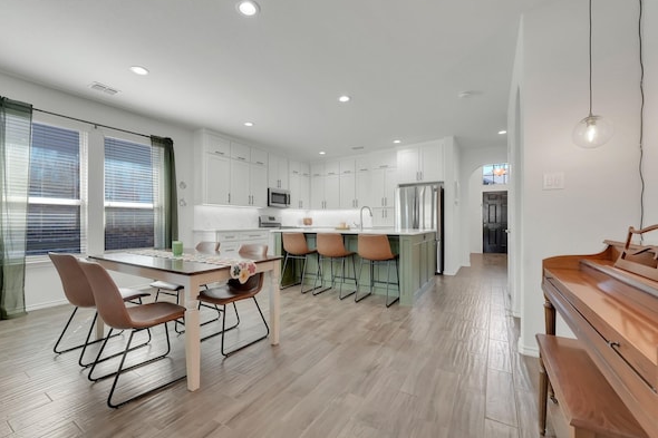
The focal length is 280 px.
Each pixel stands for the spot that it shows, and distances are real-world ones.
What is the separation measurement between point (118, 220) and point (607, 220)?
531 cm

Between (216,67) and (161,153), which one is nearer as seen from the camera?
(216,67)

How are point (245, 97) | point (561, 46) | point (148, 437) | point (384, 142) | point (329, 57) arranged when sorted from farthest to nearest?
point (384, 142), point (245, 97), point (329, 57), point (561, 46), point (148, 437)

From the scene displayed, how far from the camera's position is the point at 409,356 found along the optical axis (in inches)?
86.6

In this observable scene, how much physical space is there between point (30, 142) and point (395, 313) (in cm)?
459

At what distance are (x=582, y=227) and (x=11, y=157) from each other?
5.44m

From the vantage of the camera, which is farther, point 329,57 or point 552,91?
point 329,57

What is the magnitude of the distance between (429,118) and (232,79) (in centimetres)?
299

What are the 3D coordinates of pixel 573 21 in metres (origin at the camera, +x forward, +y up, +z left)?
(2.11, 1.42, -1.76)

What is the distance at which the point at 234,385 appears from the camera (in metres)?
1.79

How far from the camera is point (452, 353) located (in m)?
2.24

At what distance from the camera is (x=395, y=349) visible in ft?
7.59

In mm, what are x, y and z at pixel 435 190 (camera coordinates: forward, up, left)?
(5582, 563, -2060)

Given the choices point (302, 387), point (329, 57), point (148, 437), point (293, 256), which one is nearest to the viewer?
point (148, 437)

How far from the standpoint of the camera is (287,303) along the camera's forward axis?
3.49 metres

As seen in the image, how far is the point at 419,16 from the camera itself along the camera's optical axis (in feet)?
7.25

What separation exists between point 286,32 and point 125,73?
74.2 inches

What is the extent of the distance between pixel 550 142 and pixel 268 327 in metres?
2.78

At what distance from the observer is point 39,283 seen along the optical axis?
3.22m

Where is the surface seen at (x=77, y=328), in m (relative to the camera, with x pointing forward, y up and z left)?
(2.66, -1.07, 2.47)

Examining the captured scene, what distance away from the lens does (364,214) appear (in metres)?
6.82

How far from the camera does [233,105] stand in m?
3.80

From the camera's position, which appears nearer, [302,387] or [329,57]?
[302,387]
